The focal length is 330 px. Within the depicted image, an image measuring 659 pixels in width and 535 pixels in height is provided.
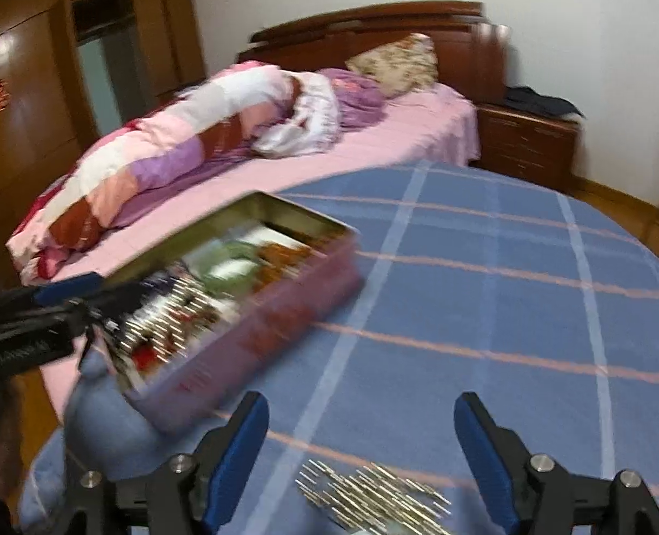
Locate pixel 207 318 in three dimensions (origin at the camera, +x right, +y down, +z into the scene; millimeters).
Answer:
(-97, 38, 247)

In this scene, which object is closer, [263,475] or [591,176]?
[263,475]

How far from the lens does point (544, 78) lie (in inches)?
53.04

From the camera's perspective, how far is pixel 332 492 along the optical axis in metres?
0.140

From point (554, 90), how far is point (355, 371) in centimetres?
199.8

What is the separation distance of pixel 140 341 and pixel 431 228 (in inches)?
10.90

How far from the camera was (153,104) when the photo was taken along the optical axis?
92.80 inches

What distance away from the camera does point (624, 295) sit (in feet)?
0.649

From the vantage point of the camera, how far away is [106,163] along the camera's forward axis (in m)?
0.783

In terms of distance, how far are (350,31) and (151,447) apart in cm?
223.1

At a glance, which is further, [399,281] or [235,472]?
[399,281]

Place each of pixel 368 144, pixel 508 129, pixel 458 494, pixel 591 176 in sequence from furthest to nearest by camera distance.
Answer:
pixel 591 176
pixel 508 129
pixel 368 144
pixel 458 494

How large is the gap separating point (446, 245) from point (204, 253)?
0.757ft

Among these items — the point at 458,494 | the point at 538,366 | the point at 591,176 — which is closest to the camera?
the point at 458,494

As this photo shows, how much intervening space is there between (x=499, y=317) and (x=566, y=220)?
17.4 centimetres

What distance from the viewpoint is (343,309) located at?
0.246 meters

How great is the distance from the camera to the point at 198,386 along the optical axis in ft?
0.591

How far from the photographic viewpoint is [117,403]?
0.192 meters

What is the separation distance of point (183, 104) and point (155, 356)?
3.101 ft

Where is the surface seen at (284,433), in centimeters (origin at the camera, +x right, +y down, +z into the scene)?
(-2.8, 9.5, 17.3)

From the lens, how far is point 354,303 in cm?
25.0

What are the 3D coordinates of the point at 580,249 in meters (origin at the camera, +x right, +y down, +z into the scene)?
(0.237, -0.026, 0.251)
